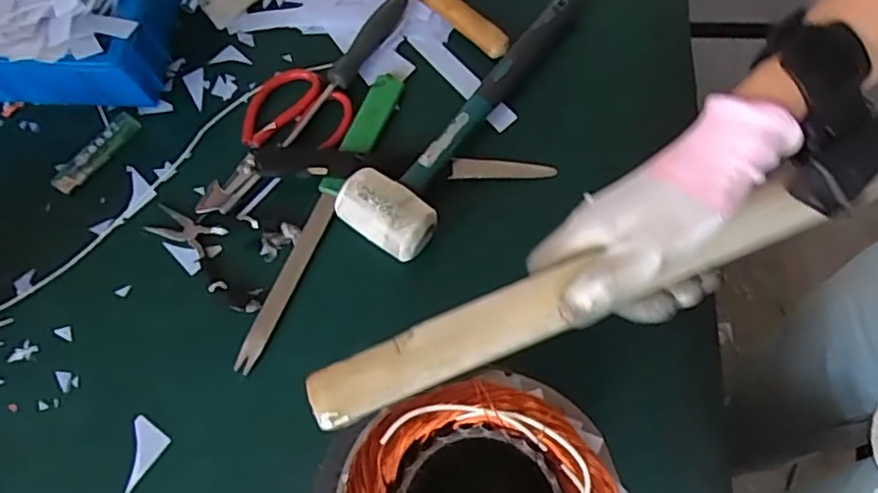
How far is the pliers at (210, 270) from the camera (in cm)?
51.1
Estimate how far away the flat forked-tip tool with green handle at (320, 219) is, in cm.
51.5
